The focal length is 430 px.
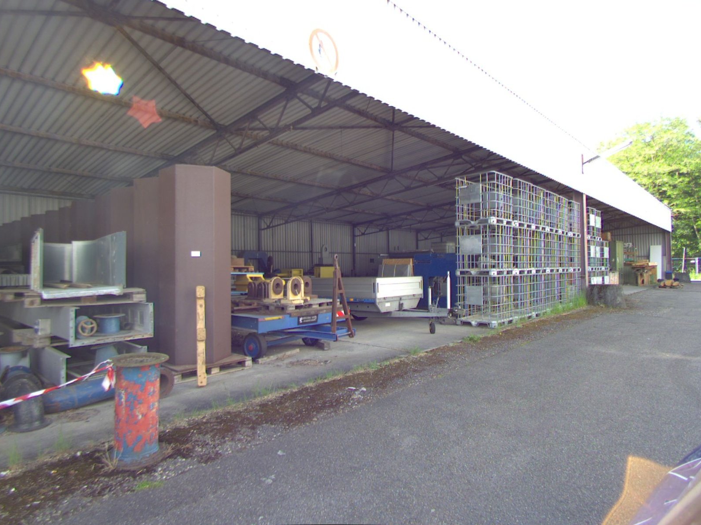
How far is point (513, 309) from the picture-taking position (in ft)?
40.6

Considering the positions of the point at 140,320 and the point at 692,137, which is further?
the point at 692,137

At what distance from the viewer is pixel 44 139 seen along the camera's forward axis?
1103 centimetres

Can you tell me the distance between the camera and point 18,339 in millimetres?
5317

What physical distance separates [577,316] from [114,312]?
1140cm

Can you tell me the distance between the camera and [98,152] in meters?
12.2

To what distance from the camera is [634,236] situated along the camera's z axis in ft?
124

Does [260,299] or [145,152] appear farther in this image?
[145,152]

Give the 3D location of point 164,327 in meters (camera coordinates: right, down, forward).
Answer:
(-2.45, 0.82, 5.64)

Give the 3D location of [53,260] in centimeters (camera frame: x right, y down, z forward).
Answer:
(-446, -4, 635)

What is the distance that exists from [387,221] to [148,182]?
23960 mm

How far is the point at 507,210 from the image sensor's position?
1030 cm

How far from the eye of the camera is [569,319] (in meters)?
11.6

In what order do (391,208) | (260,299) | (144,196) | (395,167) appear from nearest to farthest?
(144,196) → (260,299) → (395,167) → (391,208)

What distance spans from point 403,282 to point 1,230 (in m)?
11.6

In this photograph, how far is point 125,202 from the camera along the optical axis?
689cm

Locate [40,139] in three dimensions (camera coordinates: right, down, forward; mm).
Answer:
(-8112, -3112, 11021)

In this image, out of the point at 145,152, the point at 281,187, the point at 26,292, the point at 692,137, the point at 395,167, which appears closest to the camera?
the point at 26,292

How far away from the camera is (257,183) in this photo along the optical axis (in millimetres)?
17163

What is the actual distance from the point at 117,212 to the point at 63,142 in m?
6.45

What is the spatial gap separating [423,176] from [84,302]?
15.6 meters

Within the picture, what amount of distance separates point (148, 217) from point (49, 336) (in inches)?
78.0

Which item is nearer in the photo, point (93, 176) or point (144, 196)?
point (144, 196)
